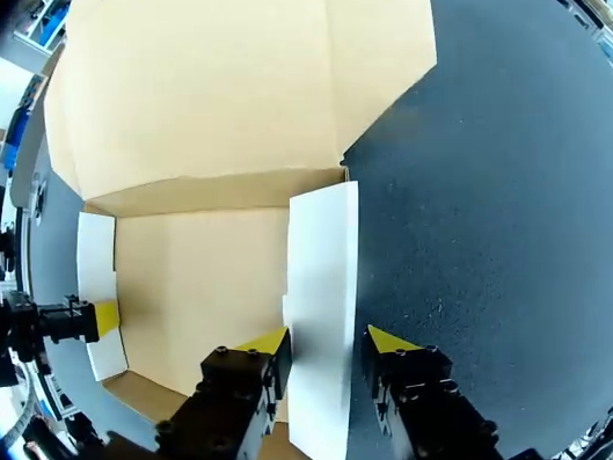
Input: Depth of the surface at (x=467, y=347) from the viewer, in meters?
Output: 0.105
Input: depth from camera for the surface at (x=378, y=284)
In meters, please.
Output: 0.122
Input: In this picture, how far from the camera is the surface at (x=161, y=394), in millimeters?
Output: 139
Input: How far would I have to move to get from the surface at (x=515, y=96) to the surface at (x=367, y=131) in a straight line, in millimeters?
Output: 125
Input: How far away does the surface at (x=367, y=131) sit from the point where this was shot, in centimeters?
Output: 13.1
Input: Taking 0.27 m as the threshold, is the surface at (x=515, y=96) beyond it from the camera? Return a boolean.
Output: False
